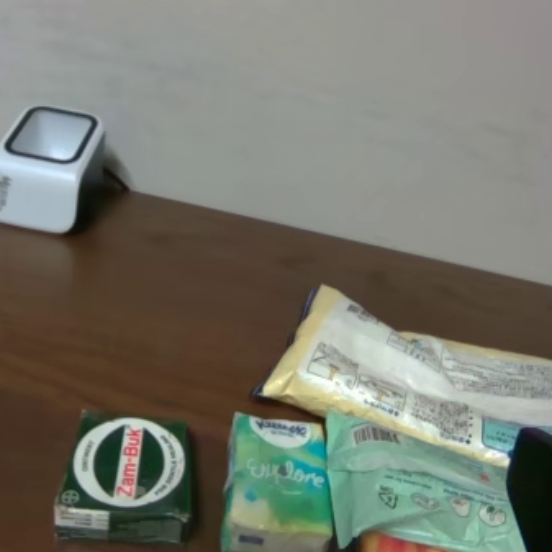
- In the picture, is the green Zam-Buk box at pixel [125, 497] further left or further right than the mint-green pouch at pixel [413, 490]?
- left
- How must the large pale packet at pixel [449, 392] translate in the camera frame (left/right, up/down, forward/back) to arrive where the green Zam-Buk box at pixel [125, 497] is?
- left: 19.1 cm; down: 3.1 cm; back: 9.6 cm
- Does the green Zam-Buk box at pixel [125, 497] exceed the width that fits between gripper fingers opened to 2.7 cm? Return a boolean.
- true
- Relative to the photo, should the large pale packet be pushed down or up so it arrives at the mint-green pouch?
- down
